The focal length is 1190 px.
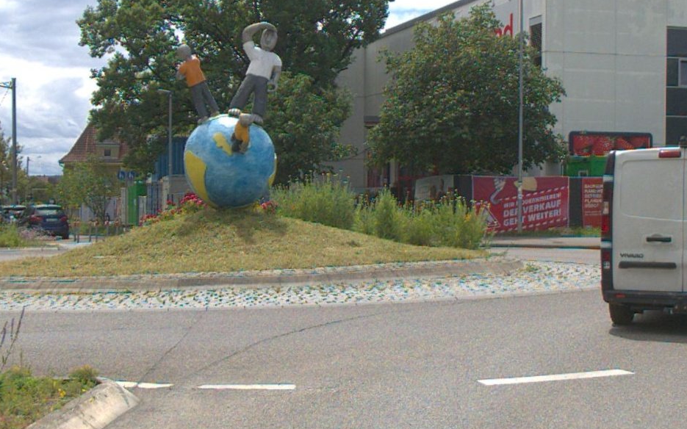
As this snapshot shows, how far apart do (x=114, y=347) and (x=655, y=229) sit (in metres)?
5.75

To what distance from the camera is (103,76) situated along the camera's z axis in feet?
191

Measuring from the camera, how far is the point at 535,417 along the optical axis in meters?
8.27

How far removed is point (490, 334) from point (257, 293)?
5.16 m

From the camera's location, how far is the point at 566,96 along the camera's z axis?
48918 mm

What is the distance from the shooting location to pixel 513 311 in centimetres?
1472

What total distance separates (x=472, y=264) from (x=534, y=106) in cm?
2215

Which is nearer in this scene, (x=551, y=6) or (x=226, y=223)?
(x=226, y=223)

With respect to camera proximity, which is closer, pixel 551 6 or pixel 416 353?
pixel 416 353

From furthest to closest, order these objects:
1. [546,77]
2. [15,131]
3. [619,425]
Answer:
[15,131] → [546,77] → [619,425]

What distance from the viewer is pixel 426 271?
62.9 feet

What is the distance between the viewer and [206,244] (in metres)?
20.9

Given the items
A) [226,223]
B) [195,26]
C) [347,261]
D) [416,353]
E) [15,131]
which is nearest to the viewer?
[416,353]

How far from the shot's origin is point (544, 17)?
160 feet

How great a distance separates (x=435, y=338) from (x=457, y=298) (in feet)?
13.0

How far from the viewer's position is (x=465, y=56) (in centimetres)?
4063

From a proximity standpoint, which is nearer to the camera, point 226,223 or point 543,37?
point 226,223

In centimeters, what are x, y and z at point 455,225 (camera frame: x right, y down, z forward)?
(236, 23, 2505)

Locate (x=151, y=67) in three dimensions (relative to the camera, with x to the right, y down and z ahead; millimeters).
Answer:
(-9664, -7091, 59666)

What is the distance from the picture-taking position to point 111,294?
1737 centimetres

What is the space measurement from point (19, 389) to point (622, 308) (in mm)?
7223

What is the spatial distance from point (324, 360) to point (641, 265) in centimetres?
380

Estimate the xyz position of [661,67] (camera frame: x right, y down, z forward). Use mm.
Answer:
(13395, -5879, 50166)
